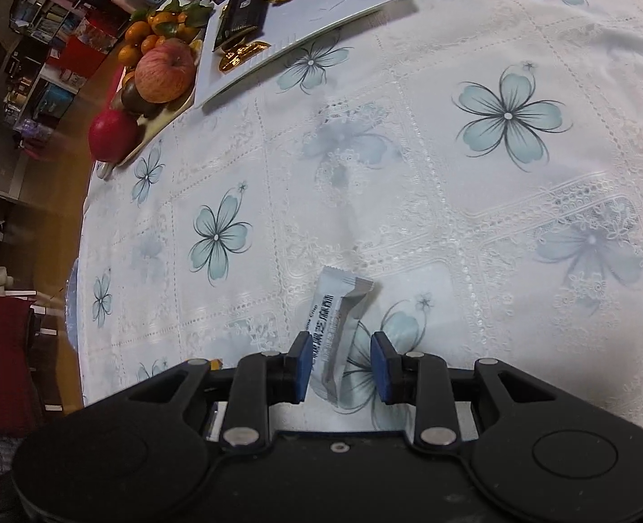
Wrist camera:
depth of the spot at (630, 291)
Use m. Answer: 0.130 m
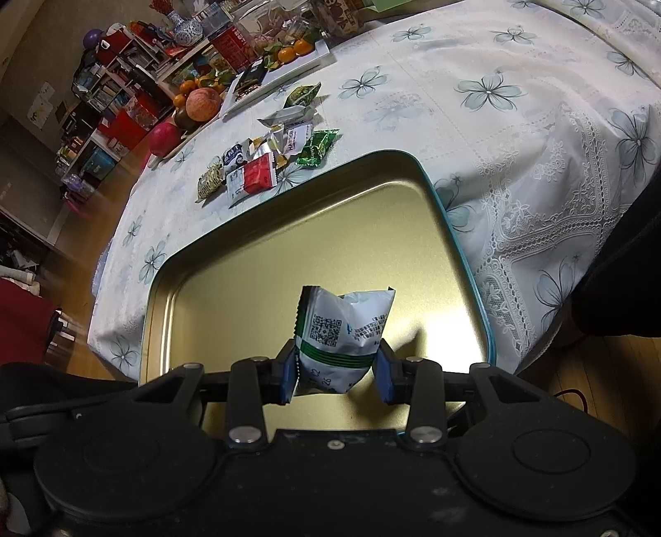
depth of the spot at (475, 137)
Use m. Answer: 0.249 m
